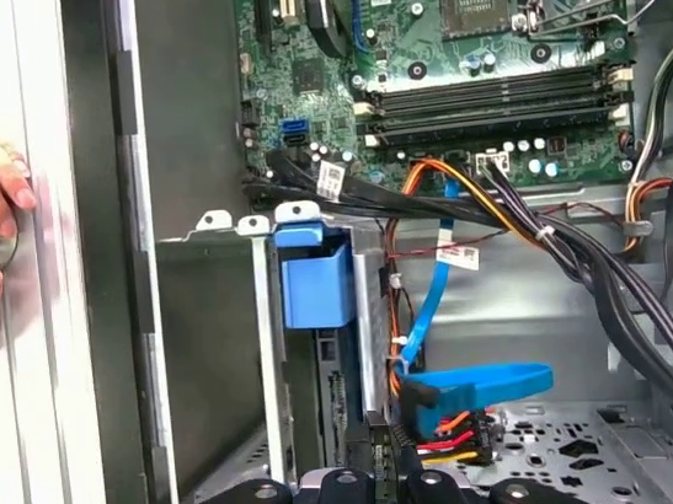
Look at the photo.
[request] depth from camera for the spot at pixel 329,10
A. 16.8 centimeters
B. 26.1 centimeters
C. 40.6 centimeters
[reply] B.
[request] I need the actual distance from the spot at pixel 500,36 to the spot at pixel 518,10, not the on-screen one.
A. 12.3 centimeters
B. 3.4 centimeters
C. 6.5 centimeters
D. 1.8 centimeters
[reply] D.
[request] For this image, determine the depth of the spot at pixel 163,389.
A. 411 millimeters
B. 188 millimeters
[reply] B.
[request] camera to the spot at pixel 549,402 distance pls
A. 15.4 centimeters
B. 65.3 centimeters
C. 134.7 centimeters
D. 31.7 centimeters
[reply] D.
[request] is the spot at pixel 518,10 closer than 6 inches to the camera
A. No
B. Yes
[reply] A.
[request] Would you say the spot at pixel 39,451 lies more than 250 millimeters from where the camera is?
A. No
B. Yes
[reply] B.
